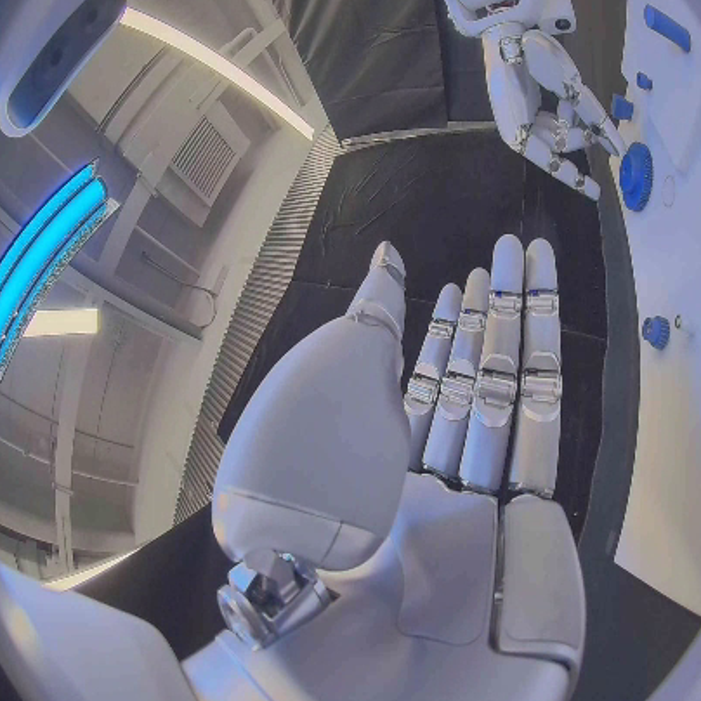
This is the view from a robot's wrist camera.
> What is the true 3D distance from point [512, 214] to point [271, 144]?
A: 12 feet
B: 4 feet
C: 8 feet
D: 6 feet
C
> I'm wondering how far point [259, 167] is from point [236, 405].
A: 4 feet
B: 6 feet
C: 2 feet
B
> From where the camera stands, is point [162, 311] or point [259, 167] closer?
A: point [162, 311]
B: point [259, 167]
A
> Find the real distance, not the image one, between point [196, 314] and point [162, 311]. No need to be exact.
1 foot.
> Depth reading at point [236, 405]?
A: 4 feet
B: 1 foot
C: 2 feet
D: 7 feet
A
